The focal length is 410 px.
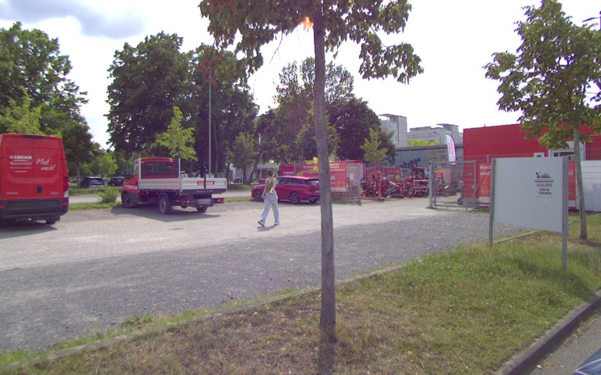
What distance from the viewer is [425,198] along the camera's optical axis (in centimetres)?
2799

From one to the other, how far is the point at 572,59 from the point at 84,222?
13.4 metres

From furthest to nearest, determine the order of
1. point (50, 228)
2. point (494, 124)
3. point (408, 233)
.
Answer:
1. point (494, 124)
2. point (50, 228)
3. point (408, 233)

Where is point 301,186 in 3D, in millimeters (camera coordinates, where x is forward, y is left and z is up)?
(21573, -28, 70)

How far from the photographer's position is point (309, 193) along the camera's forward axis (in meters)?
21.3

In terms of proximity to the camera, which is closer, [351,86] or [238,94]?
[238,94]

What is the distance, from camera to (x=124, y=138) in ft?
205

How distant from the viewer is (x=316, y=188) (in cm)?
2159

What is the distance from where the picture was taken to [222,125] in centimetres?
6125

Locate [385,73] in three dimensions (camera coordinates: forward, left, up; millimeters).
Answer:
(3262, -656, 863)

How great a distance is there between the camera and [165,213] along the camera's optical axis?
51.6 feet

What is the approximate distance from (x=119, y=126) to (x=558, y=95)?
58.0 meters

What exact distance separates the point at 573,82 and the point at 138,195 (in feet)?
49.8

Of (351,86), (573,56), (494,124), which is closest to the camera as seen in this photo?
(573,56)

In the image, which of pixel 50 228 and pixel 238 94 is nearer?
pixel 50 228

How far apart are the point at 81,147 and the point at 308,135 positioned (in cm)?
1866

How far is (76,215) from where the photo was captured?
570 inches

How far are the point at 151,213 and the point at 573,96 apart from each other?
13.5 meters

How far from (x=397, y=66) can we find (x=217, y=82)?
4.95 ft

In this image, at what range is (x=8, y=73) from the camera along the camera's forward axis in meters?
48.3

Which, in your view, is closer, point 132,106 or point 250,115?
point 250,115

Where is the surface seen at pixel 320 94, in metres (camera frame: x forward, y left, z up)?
(3.23, -0.15, 0.71)

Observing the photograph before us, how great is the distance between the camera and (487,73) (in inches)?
396
